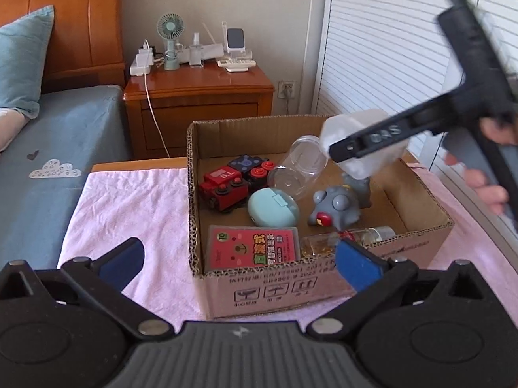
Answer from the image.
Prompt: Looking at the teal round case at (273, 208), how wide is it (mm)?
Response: 55 mm

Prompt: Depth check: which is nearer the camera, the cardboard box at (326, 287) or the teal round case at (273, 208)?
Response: The cardboard box

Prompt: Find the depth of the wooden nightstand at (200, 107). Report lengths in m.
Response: 0.898 m

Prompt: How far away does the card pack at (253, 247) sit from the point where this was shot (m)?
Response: 0.268 m

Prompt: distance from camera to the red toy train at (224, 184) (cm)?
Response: 32.2 cm

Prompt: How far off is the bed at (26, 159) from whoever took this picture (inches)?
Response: 22.5 in

